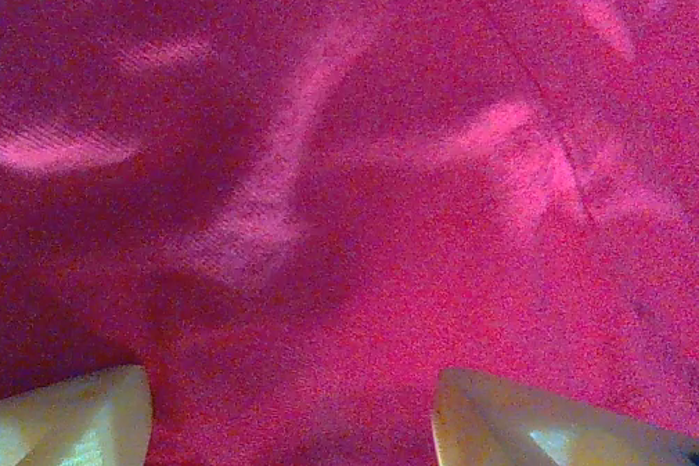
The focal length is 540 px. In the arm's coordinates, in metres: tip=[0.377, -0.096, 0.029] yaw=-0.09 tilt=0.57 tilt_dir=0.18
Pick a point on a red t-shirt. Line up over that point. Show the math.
Red t-shirt: pixel (298, 170)
Going straight down, the gripper lands at: (266, 367)
Offset right in the image ≈ 0.009 m
Offset up in the image ≈ 0.036 m
Image right, in the arm's axes = (cos(yaw), sin(yaw)) = (cos(-0.09), sin(-0.09)) = (0.996, -0.090)
Image up, in the arm's axes = (-sin(yaw), cos(yaw)) = (0.090, 0.996)
Move = offset right · image right + offset up · image up = 0.009 · (0.996, -0.090) + 0.036 · (0.090, 0.996) = (0.012, 0.035) m
Target = tip + move = (0.377, -0.096) + (0.012, 0.035) = (0.389, -0.061) m
Distance to move = √(0.012² + 0.035²) = 0.037 m
Lined up before moving (within 0.02 m)? 0.037 ≥ 0.02, so no
